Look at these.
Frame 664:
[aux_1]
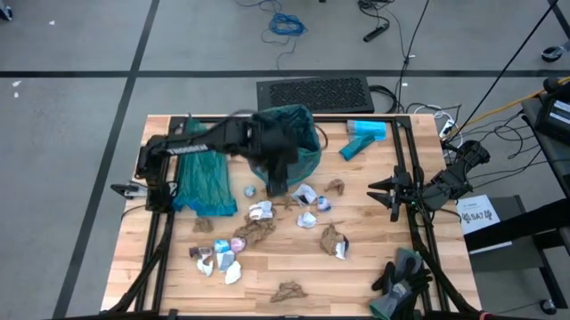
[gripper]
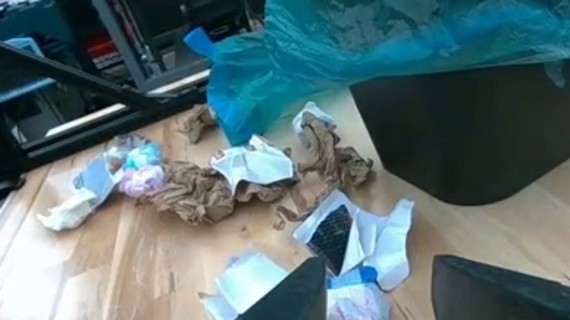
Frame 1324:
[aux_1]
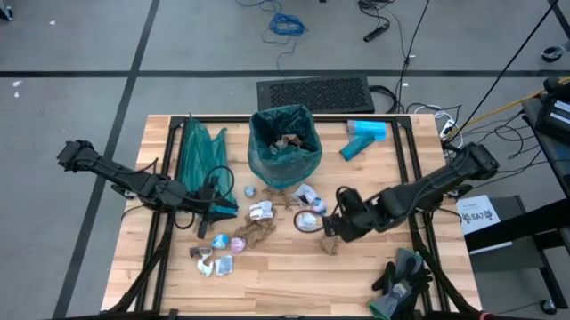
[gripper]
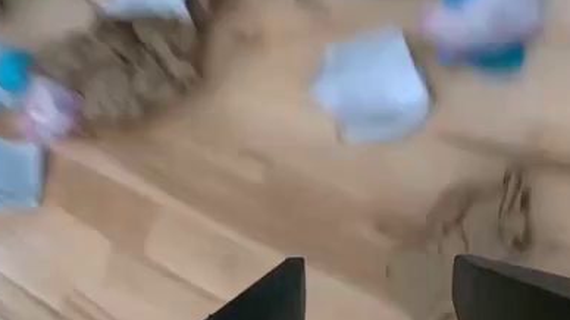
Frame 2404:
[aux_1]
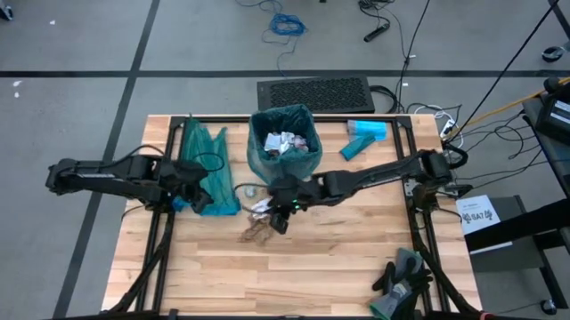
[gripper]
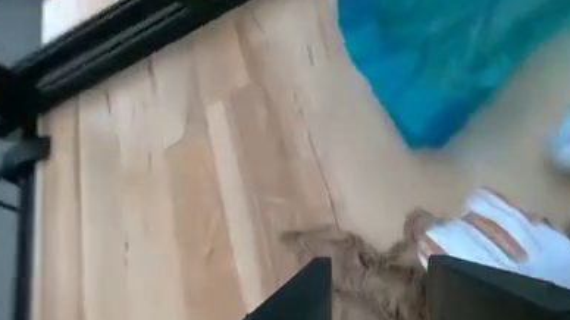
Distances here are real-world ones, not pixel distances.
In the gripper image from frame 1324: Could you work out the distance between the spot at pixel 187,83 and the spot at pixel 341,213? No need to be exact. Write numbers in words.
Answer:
one hundred thirty-one millimetres
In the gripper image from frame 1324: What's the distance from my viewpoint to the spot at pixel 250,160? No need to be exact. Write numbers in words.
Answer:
three hundred fifteen millimetres
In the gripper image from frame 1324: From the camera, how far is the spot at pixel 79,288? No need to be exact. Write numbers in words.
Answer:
four hundred one millimetres
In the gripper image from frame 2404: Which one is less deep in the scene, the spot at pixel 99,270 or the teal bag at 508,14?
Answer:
the teal bag at 508,14
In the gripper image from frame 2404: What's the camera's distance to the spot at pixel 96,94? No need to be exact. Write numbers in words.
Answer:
four hundred eighty-six millimetres
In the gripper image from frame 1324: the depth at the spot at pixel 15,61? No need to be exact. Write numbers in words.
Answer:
three hundred ninety millimetres
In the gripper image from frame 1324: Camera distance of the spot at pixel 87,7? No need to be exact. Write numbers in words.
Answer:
three hundred eighty-three millimetres
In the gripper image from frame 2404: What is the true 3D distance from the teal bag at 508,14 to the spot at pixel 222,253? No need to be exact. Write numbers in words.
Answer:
two hundred thirty-seven millimetres
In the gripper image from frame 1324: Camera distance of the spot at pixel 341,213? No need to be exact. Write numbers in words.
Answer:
two hundred eighty-four millimetres
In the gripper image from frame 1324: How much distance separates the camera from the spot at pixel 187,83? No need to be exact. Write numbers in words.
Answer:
three hundred eighteen millimetres
